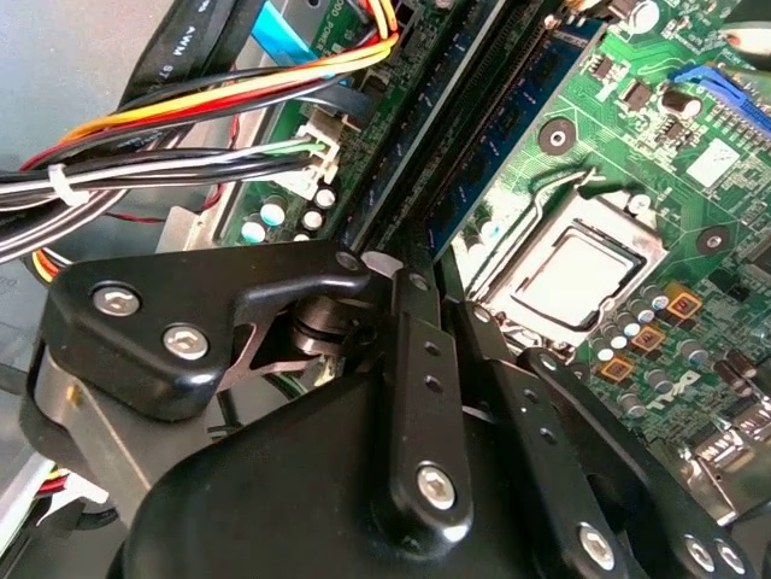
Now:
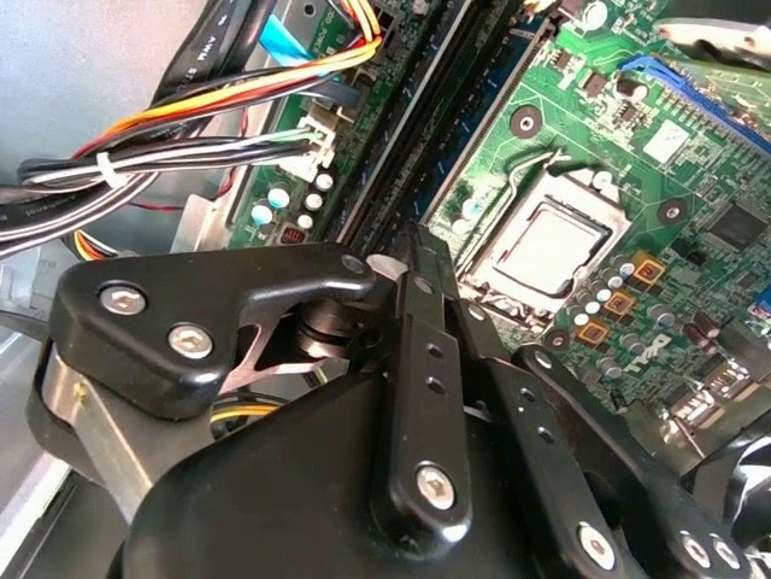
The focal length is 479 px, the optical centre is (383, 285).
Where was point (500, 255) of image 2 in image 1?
[520, 283]
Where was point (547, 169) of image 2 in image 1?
[578, 190]
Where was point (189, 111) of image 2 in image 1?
[166, 116]
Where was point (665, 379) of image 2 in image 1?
[690, 417]
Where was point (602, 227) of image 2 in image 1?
[635, 255]
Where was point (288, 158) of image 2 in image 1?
[284, 173]
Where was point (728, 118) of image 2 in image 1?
out of view
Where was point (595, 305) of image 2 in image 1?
[622, 340]
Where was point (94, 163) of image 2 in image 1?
[45, 177]
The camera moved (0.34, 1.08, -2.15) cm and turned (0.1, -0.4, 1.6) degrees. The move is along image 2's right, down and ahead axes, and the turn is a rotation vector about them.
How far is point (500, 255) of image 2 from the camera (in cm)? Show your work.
Match in image 1: (520, 283)
Lens distortion: small
Corrected for the turn = (520, 283) rotated by (-0.1, 0.4, -1.6) degrees = (524, 280)
Shift in y = 280 - 255 = 25 px
Pixels from centre = 280 - 285 = -5 px
Depth = (focal length × move down - pixels from centre × move ahead) / shift = (479 × 1.08 - (-5) × (-2.15)) / 25 = (517.32 - 10.75) / 25 = 506.57 / 25 = 20.3 cm
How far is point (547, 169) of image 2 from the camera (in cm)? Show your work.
Match in image 1: (578, 190)
Lens distortion: small
Corrected for the turn = (578, 190) rotated by (-0.1, 0.4, -1.6) degrees = (579, 185)
Shift in x = 579 - 547 = 32 px
Pixels from centre = 579 - 383 = 196 px
Depth = (focal length × move right - pixels from centre × move ahead) / shift = (479 × 0.34 - 196 × (-2.15)) / 32 = (162.86 - (-421.4)) / 32 = 584.26 / 32 = 18.3 cm
